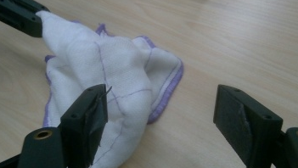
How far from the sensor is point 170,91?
17.8 centimetres

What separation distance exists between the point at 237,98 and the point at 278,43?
0.170 m

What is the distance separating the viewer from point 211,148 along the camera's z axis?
14.7cm

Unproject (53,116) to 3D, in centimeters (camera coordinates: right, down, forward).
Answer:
(-8.2, 2.8, 15.7)

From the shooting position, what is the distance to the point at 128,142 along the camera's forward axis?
0.431 ft

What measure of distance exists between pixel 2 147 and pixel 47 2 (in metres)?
0.233

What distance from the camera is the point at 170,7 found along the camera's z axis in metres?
0.263

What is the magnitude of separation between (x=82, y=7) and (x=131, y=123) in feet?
0.739

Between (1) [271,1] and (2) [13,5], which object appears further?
(1) [271,1]

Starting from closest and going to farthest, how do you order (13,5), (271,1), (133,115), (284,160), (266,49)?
(284,160) → (133,115) → (13,5) → (266,49) → (271,1)

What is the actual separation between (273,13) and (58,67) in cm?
26.4

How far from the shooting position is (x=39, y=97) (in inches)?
7.33

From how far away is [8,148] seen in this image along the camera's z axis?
0.514 ft

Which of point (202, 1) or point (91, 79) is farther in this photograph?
point (202, 1)

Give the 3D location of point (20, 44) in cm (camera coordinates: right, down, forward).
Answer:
(-16.9, -5.2, 23.7)

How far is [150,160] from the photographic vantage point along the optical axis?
0.144m

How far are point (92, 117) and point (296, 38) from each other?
0.791 feet

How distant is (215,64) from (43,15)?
175mm

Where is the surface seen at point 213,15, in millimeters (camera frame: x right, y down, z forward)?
(85, -90, 246)

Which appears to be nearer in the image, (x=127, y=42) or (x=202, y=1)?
(x=127, y=42)

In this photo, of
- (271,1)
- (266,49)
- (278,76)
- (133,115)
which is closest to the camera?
(133,115)

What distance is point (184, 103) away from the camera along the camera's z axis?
171mm

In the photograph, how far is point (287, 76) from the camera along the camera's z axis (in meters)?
0.182
